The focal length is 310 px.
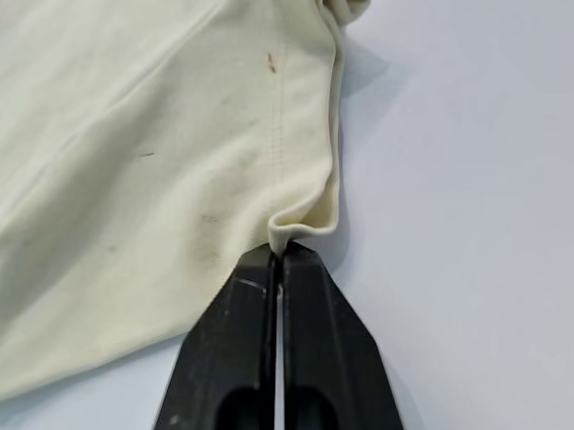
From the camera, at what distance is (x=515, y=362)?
78 millimetres

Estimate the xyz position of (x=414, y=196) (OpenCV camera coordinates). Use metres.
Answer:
(0.041, -0.006, 0.099)

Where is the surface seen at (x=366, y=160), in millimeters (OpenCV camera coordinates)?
(27, -18, 106)

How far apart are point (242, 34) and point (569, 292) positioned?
0.134 m

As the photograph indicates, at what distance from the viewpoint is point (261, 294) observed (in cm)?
7.0

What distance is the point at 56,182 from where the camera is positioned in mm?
108

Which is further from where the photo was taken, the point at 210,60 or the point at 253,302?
the point at 210,60

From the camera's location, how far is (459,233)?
93 millimetres

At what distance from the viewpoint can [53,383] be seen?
9.6 cm

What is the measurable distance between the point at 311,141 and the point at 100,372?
0.101m

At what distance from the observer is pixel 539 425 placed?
72 mm

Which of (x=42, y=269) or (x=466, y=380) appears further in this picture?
(x=42, y=269)

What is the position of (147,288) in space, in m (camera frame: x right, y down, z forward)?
(-0.045, 0.024, 0.097)

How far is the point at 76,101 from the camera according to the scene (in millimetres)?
129

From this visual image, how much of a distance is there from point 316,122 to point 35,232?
0.340 feet

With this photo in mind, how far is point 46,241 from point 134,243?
32mm

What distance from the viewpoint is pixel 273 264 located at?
8.6 centimetres

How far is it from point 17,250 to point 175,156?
6.2 cm

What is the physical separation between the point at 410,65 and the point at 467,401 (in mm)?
112

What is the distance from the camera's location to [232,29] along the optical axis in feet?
0.396
